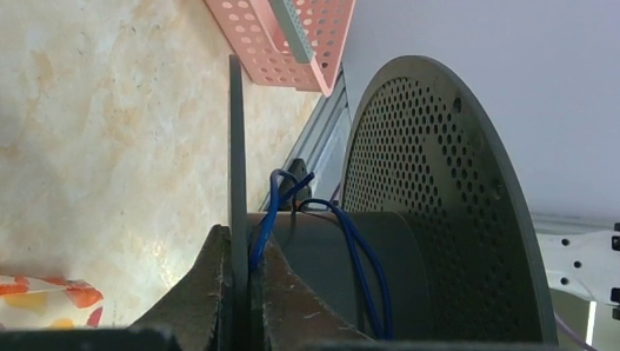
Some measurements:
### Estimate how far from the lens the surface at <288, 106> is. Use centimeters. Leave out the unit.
62.7

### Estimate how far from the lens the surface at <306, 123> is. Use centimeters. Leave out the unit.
68.9

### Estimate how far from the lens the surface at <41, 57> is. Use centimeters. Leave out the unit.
27.8

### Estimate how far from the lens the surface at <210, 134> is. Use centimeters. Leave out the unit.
46.0

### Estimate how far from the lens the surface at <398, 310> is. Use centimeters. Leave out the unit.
17.0

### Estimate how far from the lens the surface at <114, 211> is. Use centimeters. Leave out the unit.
34.8

